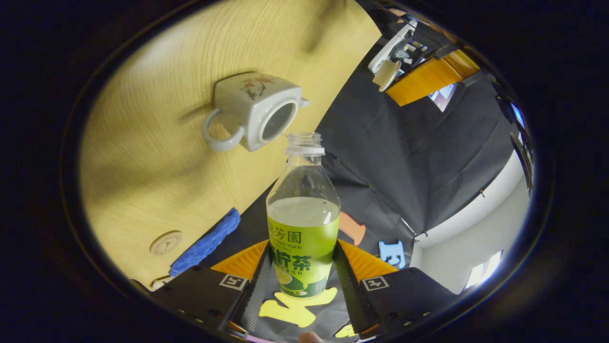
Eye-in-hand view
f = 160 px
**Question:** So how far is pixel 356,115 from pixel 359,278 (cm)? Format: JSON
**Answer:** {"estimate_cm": 93.5}

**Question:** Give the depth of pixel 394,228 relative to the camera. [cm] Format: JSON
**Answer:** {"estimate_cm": 108.1}

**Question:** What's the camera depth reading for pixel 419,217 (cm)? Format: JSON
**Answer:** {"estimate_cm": 112.4}

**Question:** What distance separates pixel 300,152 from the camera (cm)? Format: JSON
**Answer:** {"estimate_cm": 10.9}

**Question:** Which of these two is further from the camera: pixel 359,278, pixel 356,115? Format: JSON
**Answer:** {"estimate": "pixel 356,115"}

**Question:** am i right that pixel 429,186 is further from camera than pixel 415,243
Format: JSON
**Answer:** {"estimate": false}

